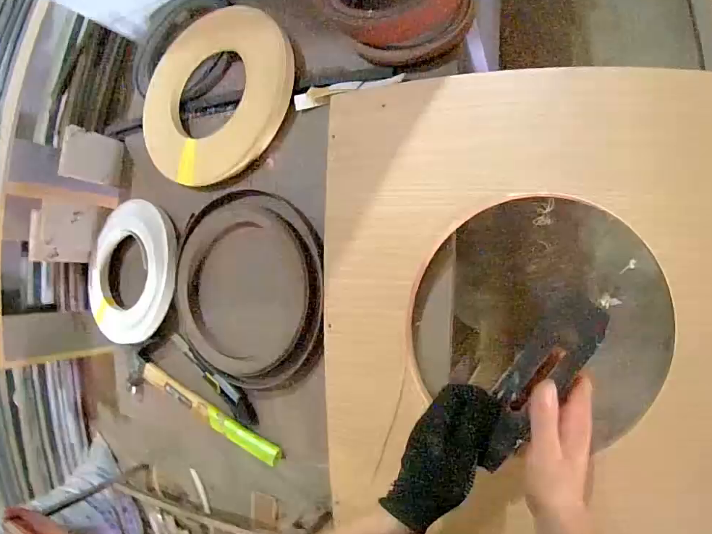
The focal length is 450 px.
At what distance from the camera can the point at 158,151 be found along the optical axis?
646mm

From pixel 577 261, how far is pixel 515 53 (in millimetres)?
658

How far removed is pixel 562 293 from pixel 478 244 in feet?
0.891

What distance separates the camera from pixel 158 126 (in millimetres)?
647

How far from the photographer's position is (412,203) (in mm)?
501

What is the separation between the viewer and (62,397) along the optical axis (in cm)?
184.8

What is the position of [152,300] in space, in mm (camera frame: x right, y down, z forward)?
(-316, 45, 638)

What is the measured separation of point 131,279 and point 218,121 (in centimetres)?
30.1

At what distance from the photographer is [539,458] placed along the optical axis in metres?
0.316

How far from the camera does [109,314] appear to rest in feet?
2.267

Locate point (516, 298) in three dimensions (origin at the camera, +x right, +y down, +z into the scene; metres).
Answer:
(0.435, 0.083, 1.161)

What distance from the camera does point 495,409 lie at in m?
0.365

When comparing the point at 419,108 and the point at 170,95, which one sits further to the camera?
the point at 170,95

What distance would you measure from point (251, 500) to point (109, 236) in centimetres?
124.6

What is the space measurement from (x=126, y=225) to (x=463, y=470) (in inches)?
24.54

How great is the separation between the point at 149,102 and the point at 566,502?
0.790 metres

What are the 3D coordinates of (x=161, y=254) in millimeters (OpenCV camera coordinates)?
(-298, -23, 636)

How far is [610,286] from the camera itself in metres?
1.097

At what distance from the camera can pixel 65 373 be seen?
1843mm
